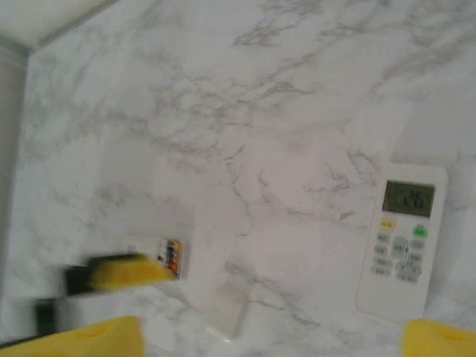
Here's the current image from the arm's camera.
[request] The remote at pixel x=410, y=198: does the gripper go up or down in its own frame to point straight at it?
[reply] down
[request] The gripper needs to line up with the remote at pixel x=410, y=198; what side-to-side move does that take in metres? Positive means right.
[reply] +0.11
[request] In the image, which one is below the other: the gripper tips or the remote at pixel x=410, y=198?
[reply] the gripper tips
